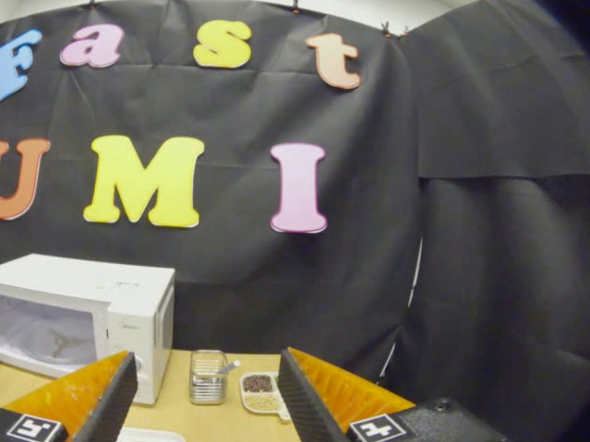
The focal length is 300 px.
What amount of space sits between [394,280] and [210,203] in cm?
65.5

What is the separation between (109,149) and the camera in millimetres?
724

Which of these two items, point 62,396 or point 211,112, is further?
point 211,112

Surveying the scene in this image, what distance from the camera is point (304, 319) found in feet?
2.827

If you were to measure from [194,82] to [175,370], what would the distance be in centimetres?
92.6

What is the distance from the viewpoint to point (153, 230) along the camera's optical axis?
76.0 cm

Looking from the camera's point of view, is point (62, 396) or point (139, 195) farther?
point (139, 195)

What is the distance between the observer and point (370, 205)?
920mm

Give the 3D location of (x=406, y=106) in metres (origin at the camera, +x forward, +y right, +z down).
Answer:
(0.970, 0.445, -0.465)

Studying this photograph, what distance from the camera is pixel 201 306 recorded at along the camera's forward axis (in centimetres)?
77.9

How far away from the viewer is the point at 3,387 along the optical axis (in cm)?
27.7

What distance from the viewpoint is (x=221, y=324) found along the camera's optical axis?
0.793 metres

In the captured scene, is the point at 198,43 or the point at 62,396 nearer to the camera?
the point at 62,396

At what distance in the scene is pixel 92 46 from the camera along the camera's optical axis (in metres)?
0.667

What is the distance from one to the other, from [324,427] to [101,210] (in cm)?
85.9

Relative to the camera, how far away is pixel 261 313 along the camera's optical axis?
82.6cm

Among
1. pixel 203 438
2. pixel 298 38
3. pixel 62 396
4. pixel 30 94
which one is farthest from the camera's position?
pixel 298 38

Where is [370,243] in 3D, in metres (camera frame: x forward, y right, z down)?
(0.918, 0.244, 0.074)

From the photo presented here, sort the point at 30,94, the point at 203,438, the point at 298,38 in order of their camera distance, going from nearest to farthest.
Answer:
the point at 203,438 < the point at 30,94 < the point at 298,38

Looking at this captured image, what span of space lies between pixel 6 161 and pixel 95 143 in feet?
1.035

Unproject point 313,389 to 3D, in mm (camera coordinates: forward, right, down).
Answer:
(106, 14, 78)

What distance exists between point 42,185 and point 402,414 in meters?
0.980

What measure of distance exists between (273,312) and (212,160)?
1.748 feet
